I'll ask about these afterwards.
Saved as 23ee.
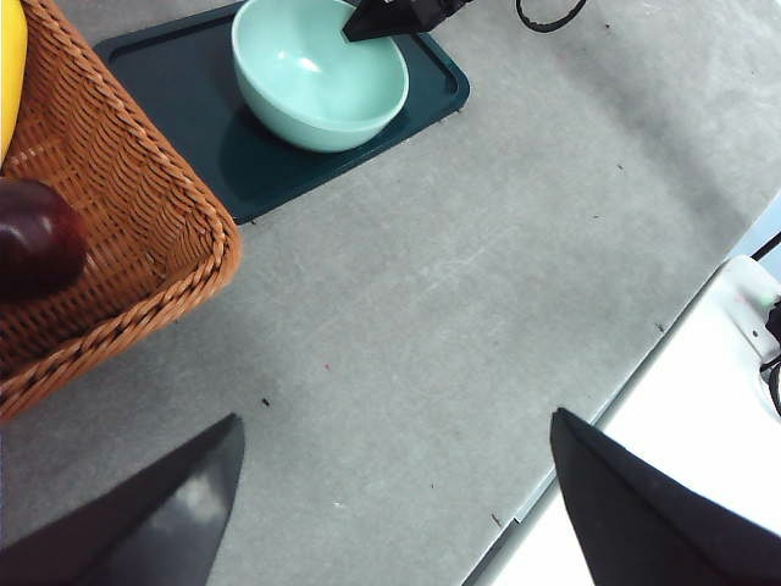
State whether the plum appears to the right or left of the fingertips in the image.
left
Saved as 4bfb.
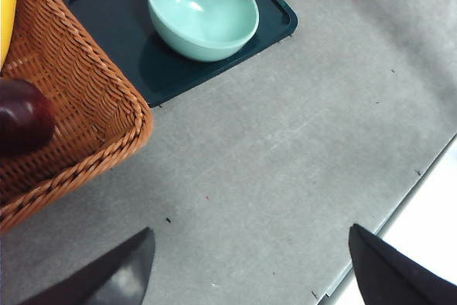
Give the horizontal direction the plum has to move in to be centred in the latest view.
right
